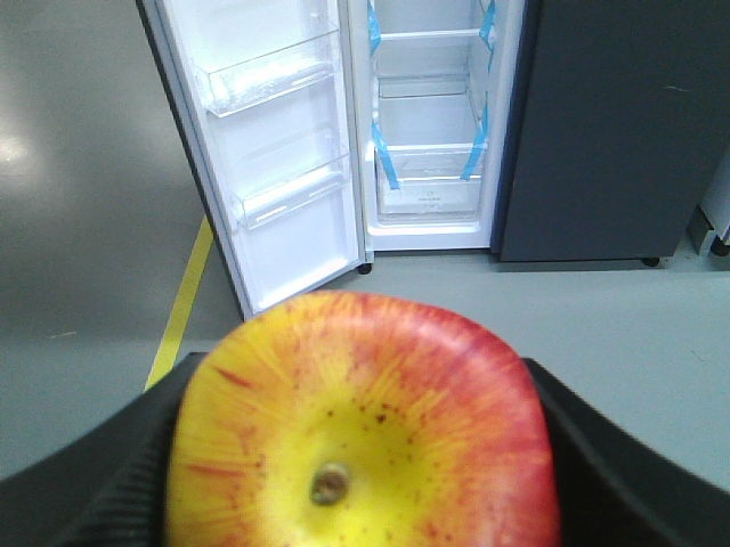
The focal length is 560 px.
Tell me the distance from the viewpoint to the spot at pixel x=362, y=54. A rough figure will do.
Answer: Around 129 centimetres.
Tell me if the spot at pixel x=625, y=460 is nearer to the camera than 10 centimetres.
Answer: Yes
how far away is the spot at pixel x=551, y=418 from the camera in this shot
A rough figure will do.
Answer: It's roughly 9 centimetres from the lens.
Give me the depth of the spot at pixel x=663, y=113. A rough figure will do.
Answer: 126 centimetres from the camera.
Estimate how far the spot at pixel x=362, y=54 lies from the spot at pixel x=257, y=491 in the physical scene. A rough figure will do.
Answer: Close to 130 centimetres.
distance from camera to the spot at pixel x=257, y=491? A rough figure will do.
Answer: Close to 9 centimetres.
